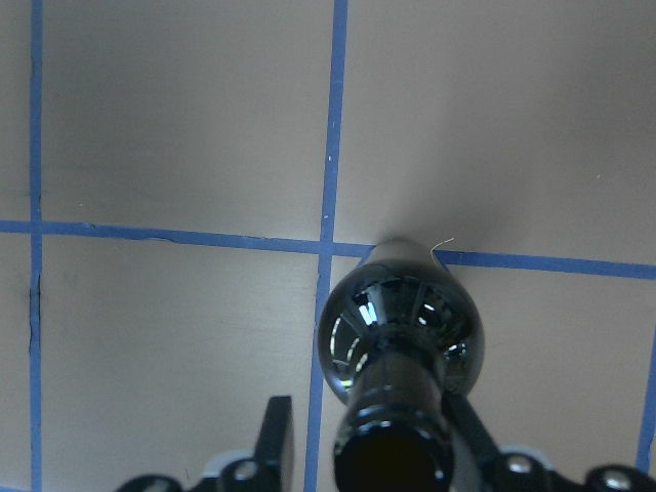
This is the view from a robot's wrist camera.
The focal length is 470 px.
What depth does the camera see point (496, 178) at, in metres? 0.336
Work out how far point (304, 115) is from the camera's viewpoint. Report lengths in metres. 0.350
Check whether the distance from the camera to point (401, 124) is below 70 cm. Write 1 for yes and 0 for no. 1
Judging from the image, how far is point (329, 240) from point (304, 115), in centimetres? 9.4
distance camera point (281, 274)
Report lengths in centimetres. 36.4
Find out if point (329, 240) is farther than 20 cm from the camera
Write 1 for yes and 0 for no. 1
